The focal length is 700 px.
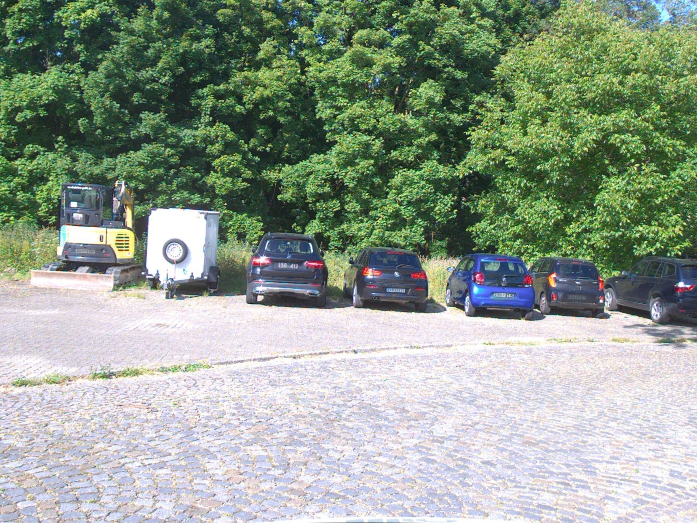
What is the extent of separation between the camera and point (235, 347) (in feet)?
33.1

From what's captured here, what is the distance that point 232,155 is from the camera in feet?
94.2

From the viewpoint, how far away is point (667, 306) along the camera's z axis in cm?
1805

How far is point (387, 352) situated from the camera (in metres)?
10.5

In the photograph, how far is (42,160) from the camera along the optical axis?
27.2 m

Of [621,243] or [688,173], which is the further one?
[621,243]

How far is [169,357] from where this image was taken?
9.03 meters

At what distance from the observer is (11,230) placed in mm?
22027

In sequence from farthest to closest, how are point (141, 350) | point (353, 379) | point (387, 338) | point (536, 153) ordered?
point (536, 153) → point (387, 338) → point (141, 350) → point (353, 379)

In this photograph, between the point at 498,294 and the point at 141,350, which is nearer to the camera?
the point at 141,350

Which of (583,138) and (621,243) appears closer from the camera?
(583,138)

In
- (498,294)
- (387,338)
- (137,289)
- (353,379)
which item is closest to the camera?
(353,379)

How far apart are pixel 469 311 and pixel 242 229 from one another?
14.0 metres

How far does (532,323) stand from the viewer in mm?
15878

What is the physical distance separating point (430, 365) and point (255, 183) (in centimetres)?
2211

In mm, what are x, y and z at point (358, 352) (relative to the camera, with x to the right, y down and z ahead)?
(147, 1266, 10224)

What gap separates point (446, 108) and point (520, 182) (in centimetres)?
468

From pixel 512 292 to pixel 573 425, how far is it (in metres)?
10.2

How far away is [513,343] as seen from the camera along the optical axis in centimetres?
1230

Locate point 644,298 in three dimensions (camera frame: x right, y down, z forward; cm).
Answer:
(821, 98, 1935)

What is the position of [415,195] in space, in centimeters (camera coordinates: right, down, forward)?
(271, -254, 2850)

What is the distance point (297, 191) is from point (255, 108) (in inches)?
153

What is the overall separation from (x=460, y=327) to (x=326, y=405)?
7.78 metres
